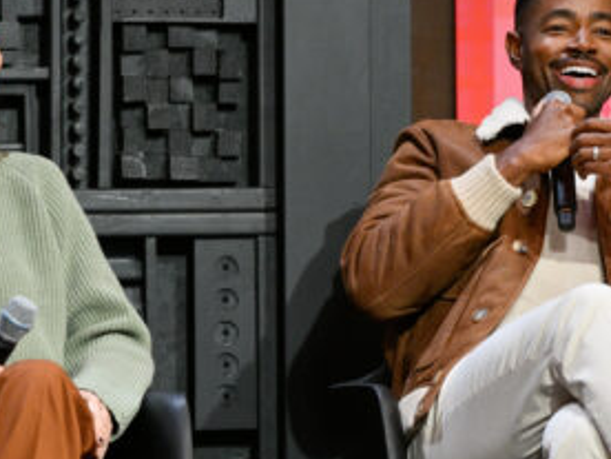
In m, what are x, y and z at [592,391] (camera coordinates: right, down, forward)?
(0.44, 0.25, 7.04)

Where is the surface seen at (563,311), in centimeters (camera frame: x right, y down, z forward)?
(41, 13, 722)

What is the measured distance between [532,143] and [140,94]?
1021 millimetres

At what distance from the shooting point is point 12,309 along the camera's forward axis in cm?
713

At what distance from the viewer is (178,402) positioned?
7727 millimetres

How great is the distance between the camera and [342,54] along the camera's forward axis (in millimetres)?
8661

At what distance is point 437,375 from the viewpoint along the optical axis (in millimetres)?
7940

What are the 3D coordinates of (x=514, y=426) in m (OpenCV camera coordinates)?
(0.34, 0.32, 7.42)

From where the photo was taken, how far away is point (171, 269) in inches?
343

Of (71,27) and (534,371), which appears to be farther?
(71,27)

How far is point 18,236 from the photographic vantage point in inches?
314

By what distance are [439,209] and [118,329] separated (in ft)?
2.00

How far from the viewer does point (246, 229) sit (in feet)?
28.4

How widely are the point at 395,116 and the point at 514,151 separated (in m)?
0.87

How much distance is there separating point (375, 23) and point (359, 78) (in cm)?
11

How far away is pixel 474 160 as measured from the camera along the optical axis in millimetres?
8270

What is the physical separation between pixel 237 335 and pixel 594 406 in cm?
175

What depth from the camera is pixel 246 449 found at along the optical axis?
345 inches

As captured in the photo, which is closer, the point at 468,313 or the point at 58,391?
the point at 58,391

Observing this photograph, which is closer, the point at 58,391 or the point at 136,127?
the point at 58,391

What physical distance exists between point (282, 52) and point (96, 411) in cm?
145
